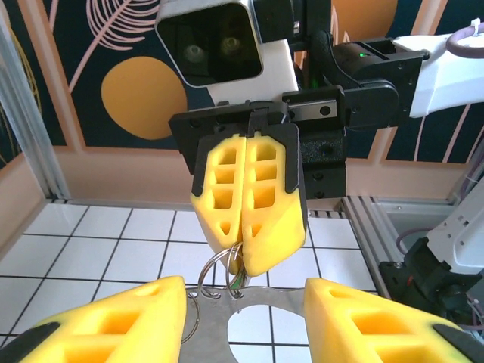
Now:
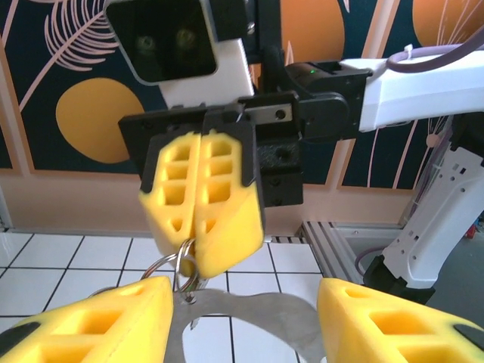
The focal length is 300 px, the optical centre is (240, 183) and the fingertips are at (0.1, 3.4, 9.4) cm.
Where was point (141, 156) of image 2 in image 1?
[190, 155]
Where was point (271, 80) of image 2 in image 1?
[317, 67]
